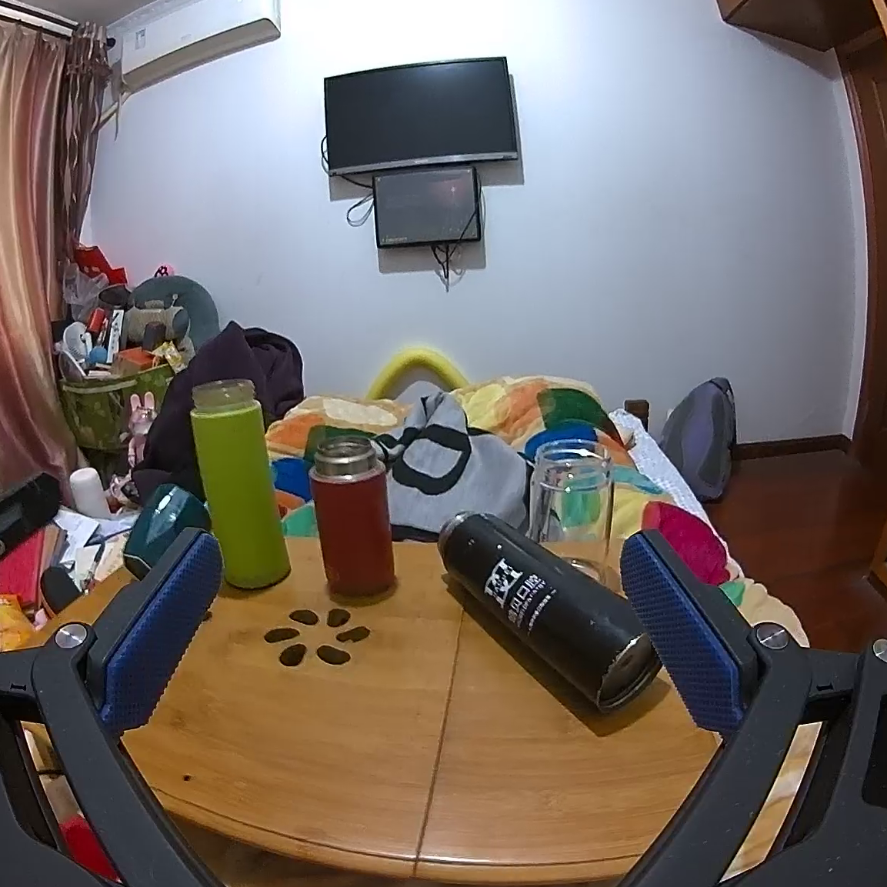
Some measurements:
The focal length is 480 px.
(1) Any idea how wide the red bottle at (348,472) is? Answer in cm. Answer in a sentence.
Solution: The true width of the red bottle at (348,472) is 5.7 cm.
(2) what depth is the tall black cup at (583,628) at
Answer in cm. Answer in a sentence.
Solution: In this image, the depth of the tall black cup at (583,628) is roughly 23.5 cm.
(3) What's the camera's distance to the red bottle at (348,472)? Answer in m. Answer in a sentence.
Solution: The camera sees the red bottle at (348,472) at a depth of 0.351 m.
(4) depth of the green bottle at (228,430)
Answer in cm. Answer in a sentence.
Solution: The camera is separated from the green bottle at (228,430) by 35.6 cm.
